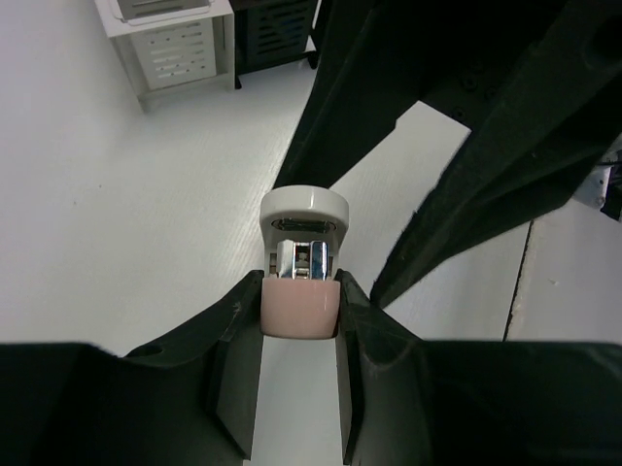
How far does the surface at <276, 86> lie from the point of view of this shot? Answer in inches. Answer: 18.3
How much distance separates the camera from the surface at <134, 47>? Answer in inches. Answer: 13.3
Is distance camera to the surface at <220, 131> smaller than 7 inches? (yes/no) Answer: no
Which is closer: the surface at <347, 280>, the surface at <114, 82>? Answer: surface at <347, 280>
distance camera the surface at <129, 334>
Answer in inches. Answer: 15.1
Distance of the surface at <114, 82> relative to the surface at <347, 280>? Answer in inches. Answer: 16.8
